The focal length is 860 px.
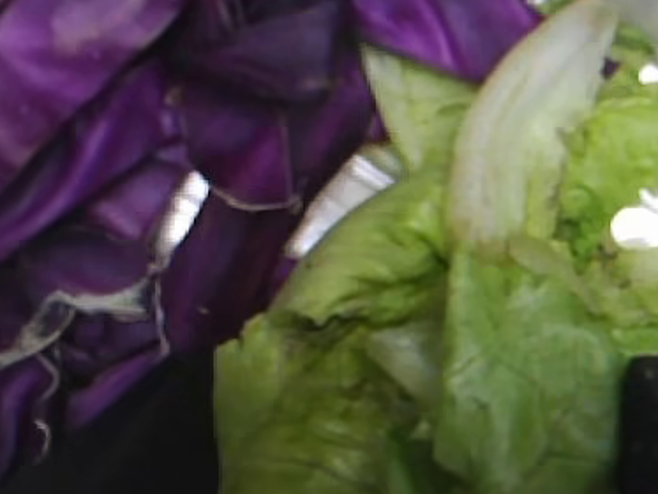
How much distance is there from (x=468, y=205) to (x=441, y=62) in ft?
0.082

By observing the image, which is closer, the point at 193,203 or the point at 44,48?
the point at 44,48

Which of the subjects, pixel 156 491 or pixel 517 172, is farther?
pixel 517 172

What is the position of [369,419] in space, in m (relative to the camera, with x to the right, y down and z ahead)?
(0.007, 0.029, 0.148)

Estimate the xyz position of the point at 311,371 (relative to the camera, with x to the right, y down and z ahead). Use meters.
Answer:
(-0.003, 0.020, 0.139)

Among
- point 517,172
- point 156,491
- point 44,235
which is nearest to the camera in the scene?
point 156,491

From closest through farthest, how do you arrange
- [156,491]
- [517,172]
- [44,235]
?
[156,491] → [517,172] → [44,235]

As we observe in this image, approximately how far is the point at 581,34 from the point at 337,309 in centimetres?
5.8

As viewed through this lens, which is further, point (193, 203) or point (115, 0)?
point (193, 203)

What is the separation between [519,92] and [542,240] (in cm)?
2.4

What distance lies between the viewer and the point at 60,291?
0.504 feet

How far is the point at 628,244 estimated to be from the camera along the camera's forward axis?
143 millimetres

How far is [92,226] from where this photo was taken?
15.2 cm

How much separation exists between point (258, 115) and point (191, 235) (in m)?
0.024

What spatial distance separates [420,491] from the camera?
13.1cm

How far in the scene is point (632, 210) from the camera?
0.475ft

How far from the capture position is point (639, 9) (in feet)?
0.440

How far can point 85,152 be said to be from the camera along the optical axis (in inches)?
5.71

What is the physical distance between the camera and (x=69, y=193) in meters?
0.147

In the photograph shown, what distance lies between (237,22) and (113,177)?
3.5 cm

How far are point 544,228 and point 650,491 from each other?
44mm

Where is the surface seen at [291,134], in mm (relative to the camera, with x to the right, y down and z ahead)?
(-6, -18, 139)

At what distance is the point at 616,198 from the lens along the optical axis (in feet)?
0.452
